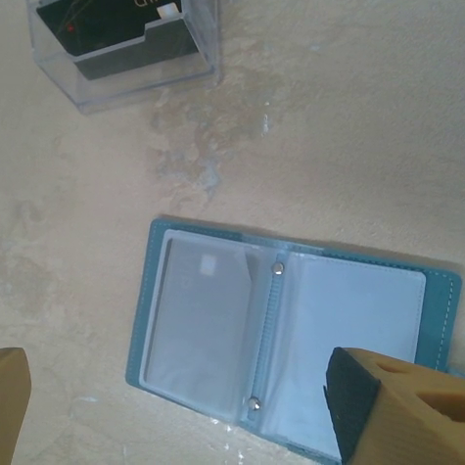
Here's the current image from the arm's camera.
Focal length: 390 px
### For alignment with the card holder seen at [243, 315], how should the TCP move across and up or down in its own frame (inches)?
Right by 1.3 inches, down by 2.5 inches

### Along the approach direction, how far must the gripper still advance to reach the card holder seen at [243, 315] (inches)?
3.7 inches

